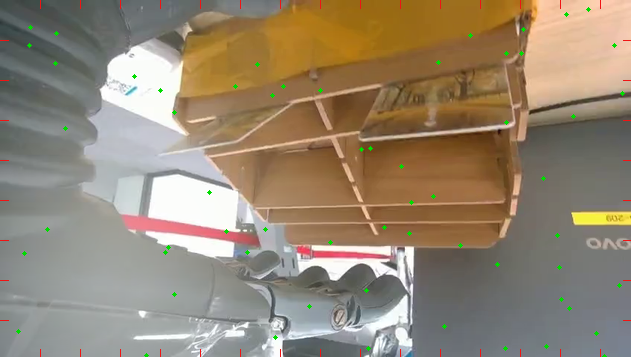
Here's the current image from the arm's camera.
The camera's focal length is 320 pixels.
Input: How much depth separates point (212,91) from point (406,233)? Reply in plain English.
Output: I'd say 73 mm.
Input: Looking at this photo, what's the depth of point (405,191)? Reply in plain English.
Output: 243 mm, roughly.
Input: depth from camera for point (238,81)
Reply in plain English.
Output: It's roughly 198 mm from the lens.
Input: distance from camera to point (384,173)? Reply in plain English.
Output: Close to 254 mm.
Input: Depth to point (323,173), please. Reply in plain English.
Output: Estimated at 274 mm.
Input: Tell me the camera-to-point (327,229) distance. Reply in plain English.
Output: It's 307 mm away.
